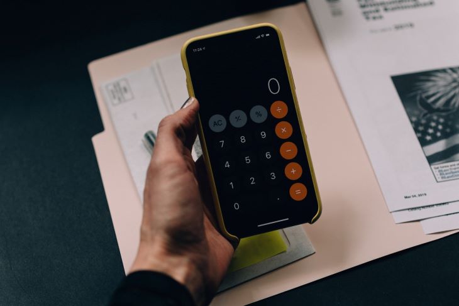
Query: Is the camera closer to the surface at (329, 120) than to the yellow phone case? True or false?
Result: False
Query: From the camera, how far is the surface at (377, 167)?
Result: 48.5 cm
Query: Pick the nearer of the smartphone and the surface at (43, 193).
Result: The smartphone
